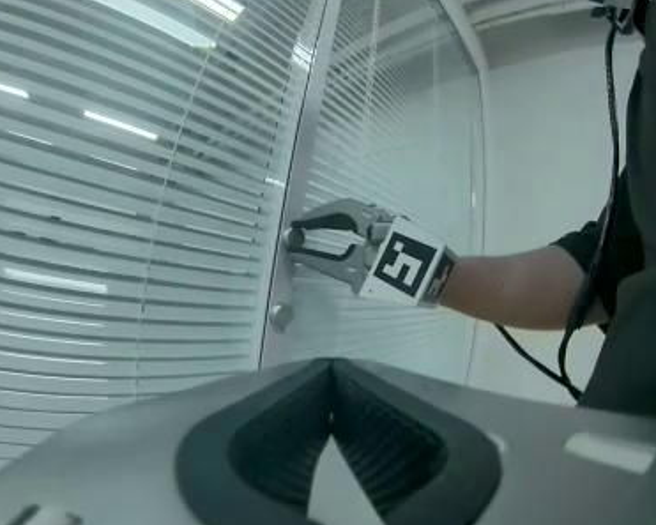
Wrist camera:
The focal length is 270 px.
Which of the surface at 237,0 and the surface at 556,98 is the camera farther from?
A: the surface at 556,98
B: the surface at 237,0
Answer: A
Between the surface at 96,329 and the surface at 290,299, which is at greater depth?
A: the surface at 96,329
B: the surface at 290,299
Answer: B
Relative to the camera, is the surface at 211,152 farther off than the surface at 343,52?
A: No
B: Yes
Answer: A
